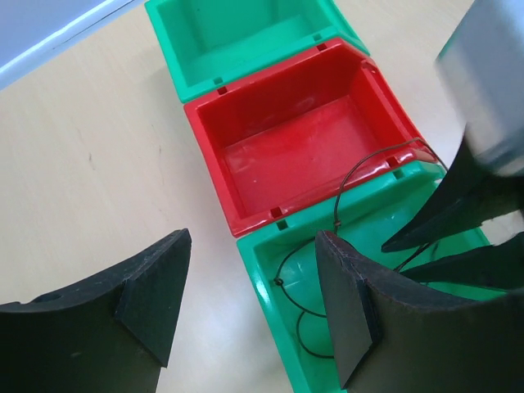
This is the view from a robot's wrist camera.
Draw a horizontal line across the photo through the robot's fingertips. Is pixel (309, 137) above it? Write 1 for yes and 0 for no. 1
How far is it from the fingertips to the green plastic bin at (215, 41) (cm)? 27.0
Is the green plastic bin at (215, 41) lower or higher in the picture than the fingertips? higher
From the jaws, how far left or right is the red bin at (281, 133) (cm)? 2.3 right
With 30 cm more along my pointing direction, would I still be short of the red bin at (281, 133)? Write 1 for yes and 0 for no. 0
